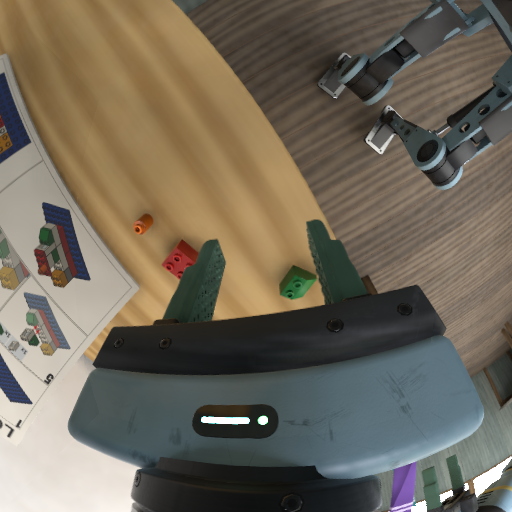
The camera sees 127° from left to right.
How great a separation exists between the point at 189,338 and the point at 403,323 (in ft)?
0.199

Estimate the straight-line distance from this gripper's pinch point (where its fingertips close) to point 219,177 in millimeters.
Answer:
90

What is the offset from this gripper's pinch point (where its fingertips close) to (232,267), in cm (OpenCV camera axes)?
(-3.1, 2.2, 10.5)

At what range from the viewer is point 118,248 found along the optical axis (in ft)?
0.820

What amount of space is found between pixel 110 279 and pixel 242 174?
0.660 ft

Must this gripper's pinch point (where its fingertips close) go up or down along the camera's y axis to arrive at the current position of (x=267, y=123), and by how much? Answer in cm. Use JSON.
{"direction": "up", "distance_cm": 10.4}

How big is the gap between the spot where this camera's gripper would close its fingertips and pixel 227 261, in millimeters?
108

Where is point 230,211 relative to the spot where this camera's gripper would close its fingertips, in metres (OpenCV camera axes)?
(-0.030, -0.034, 0.069)

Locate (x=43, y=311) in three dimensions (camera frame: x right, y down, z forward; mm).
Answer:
(-238, 62, 177)

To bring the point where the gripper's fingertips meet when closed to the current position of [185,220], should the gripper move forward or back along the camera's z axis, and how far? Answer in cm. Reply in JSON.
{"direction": "forward", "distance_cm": 7.6}

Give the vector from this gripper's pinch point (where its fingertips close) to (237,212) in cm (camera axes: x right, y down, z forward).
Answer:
(-2.3, -3.3, 6.9)

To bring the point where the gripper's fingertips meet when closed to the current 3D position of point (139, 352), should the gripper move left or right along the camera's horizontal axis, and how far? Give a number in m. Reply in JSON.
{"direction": "left", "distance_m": 0.042}

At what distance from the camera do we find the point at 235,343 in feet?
0.197

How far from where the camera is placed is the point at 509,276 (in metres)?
1.133

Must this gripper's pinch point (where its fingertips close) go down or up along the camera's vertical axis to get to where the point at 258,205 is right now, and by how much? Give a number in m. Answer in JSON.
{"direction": "up", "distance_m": 0.039}

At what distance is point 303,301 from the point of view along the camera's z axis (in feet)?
0.922

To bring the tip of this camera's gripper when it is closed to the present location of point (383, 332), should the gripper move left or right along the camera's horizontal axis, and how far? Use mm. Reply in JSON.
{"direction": "right", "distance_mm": 27}

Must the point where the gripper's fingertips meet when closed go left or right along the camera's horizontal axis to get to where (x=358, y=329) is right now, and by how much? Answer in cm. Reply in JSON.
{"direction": "right", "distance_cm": 2.1}

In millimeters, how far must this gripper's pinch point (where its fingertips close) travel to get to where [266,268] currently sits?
106

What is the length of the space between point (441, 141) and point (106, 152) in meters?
0.579
